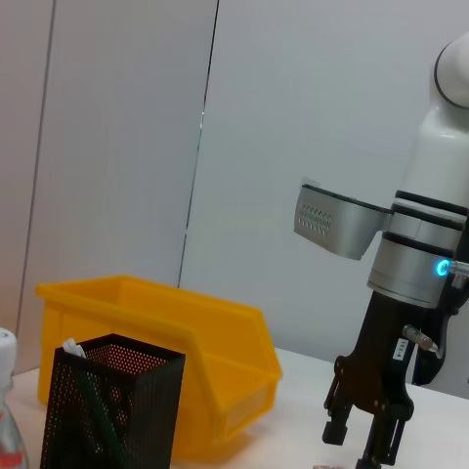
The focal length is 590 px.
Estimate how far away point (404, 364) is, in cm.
48.7
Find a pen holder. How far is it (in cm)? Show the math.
Pixel: (112, 398)
Edges: (49, 397), (175, 414)
Apparent size = √((175 - 49)² + (414 - 397)²) = 127 px
Real size ≈ 9.6 cm
Distance = focal length × real size / apparent size = 590 × 9.6 / 127 = 44.6 cm
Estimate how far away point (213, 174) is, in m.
1.00
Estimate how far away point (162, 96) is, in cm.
85.9
